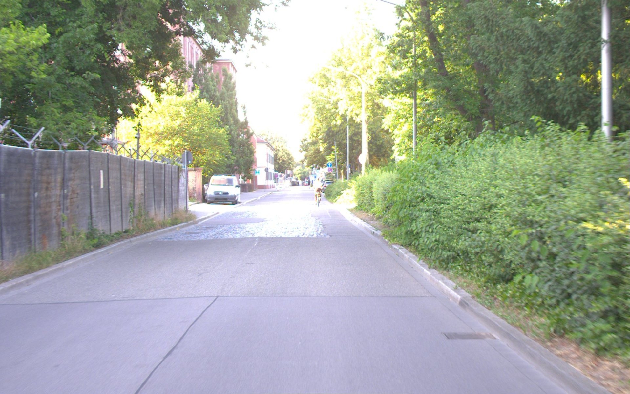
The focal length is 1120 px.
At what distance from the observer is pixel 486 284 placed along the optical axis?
14.7m

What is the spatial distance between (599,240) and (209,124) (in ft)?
223

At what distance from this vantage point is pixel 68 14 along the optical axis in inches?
983

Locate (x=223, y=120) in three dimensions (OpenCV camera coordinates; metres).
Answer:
(-6.32, -5.09, 79.85)

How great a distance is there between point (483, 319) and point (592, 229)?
2945mm

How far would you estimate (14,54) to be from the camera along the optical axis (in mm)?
20697

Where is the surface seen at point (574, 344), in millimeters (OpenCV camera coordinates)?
(2286, 1316, 9826)

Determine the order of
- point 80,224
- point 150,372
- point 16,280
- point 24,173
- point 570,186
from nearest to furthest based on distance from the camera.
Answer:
point 150,372
point 570,186
point 16,280
point 24,173
point 80,224

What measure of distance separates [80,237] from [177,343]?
1338 cm

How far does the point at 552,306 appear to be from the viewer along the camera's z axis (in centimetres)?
1154

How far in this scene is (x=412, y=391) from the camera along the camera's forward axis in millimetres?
8350

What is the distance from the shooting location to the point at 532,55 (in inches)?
742

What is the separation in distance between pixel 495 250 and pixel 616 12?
4.57 metres

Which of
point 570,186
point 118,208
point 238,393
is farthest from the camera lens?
point 118,208

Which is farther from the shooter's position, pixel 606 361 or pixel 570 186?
pixel 570 186

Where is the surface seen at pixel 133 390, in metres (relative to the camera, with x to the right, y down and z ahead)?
(-1.35, 1.48, 8.46)

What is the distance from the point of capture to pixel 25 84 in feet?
81.0

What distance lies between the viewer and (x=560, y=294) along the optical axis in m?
11.0

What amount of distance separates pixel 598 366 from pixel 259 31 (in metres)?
17.9

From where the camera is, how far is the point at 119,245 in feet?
87.4

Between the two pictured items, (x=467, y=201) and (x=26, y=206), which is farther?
(x=26, y=206)

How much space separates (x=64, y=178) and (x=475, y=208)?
10054 millimetres

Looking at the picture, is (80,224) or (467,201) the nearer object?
(467,201)
